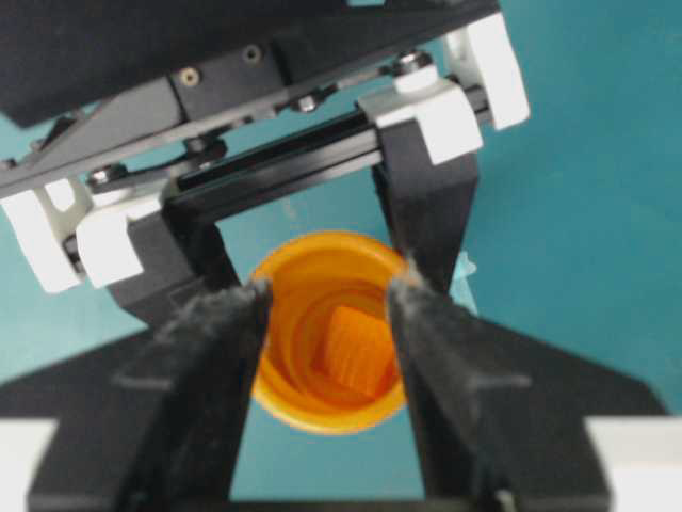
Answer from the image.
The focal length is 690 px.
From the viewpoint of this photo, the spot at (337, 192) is 34.6 cm away.
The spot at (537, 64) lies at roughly 34.6 cm from the camera.
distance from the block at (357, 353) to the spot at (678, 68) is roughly 23.2 cm
